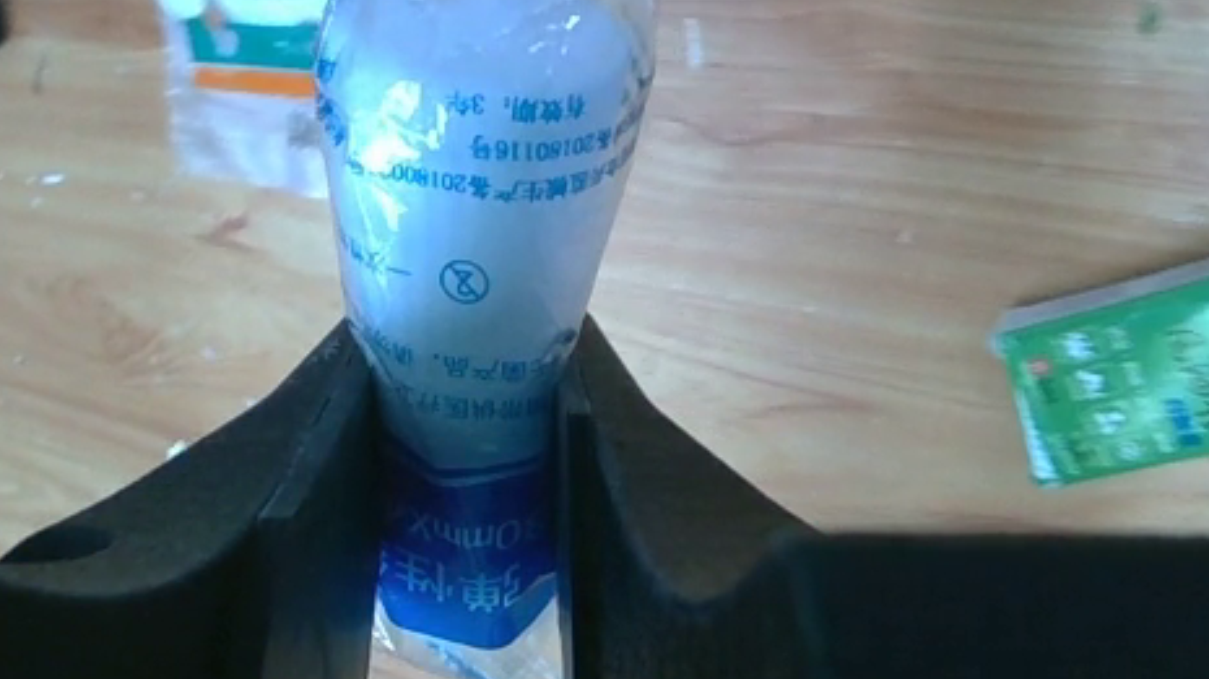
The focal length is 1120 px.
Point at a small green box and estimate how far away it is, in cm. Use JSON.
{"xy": [1189, 362], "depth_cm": 20.8}
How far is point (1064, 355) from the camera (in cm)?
21.9
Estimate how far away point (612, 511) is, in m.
0.079
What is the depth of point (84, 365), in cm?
38.9
